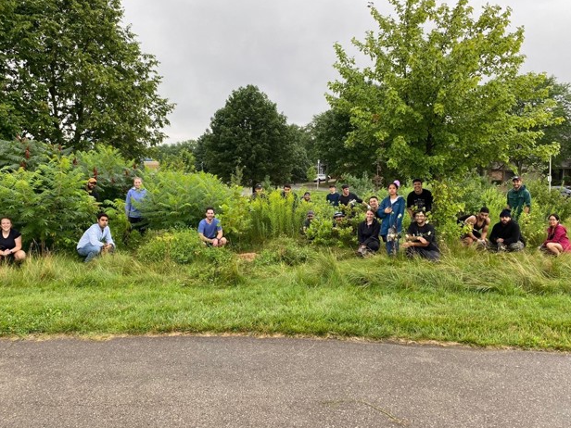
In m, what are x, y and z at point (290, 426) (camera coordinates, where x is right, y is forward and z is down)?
(0.03, 2.53, 1.45)

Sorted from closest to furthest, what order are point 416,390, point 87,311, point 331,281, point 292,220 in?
point 416,390 < point 87,311 < point 331,281 < point 292,220

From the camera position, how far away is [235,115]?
35.3 meters

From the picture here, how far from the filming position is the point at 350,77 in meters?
8.75

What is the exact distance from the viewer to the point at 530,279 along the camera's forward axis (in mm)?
5540

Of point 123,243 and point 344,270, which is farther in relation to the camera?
point 123,243

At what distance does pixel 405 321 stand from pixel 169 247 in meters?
4.74

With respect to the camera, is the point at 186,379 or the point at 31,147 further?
the point at 31,147

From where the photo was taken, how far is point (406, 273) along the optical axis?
5861mm

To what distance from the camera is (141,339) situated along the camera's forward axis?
3910 mm

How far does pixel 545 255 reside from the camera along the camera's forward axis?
709cm

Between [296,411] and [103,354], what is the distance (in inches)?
79.7

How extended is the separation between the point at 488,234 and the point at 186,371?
8.04 metres

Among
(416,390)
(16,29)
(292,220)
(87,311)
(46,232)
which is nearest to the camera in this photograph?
(416,390)

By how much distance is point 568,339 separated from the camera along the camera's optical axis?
388 cm

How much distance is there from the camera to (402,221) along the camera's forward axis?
786 cm

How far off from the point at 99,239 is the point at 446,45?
328 inches

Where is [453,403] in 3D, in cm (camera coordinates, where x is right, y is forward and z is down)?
(126, 281, 143)

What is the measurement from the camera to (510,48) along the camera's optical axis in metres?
7.80

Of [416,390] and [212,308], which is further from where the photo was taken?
[212,308]

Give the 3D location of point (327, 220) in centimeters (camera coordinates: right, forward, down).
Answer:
(98, 864, 14)

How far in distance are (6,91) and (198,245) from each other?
15741 millimetres

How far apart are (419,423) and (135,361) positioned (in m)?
2.46
